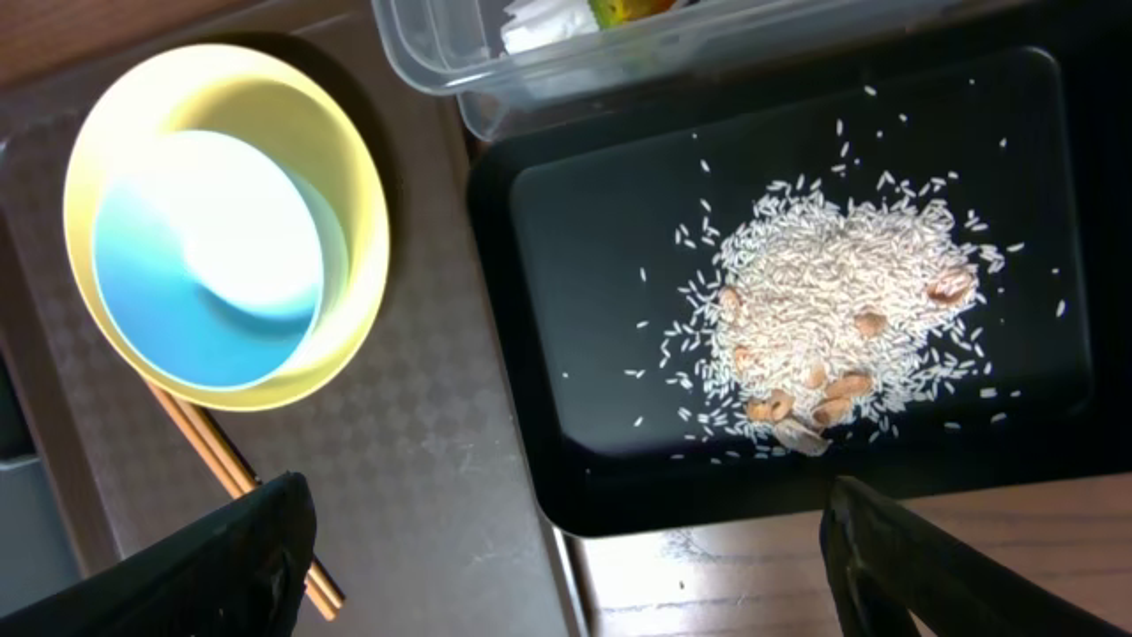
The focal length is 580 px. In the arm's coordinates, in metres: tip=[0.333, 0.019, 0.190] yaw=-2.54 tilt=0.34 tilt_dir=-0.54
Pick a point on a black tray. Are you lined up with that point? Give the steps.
Black tray: pixel (584, 188)
Where the gripper would land: (618, 338)
Offset right in the picture ≈ -0.018 m
Offset up in the picture ≈ 0.074 m
Picture right, in the arm's axes = (cos(yaw), sin(yaw)) = (cos(-2.54), sin(-2.54)) = (-0.824, -0.566)
Picture up, in the arm's axes = (-sin(yaw), cos(yaw)) = (0.566, -0.824)
Move = offset right × picture right + offset up × picture up = -0.018 × (-0.824, -0.566) + 0.074 × (0.566, -0.824) = (0.057, -0.051) m
Target = tip + move = (0.333, 0.019) + (0.057, -0.051) = (0.390, -0.032) m
Length of the move = √(0.057² + (-0.051)²) = 0.076 m
Lined up (within 0.02 m)? 0.076 ≥ 0.02, so no
